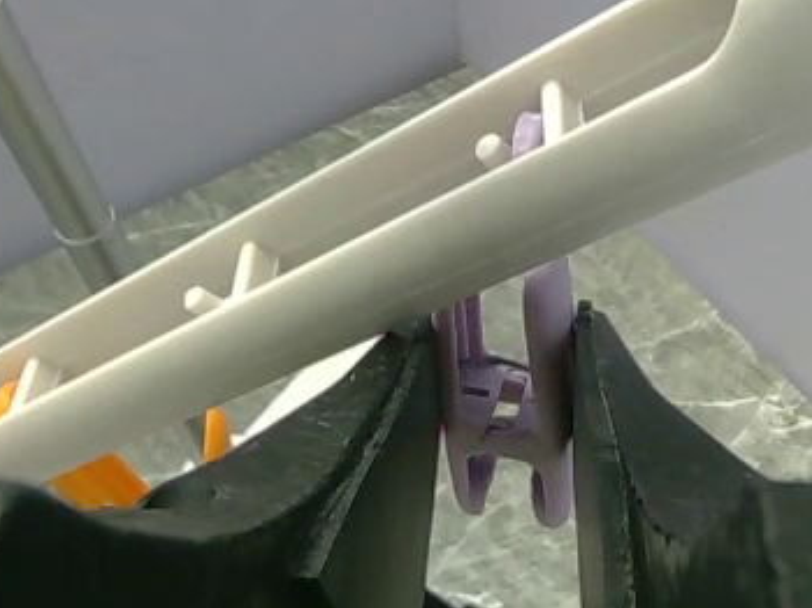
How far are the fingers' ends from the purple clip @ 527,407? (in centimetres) 1.6 centimetres.
